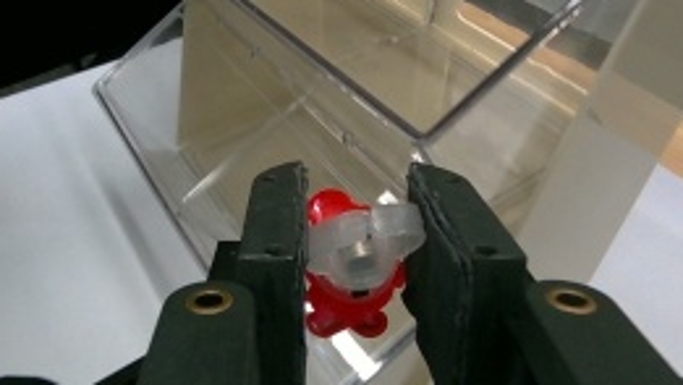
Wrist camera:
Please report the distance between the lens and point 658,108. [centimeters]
20.6 centimetres.
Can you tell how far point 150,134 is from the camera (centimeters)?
35.9 centimetres.
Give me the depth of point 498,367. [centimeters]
7.9 centimetres.
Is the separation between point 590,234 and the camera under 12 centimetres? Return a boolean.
False
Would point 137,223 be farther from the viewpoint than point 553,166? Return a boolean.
True
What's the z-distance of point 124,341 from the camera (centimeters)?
32.1 centimetres.
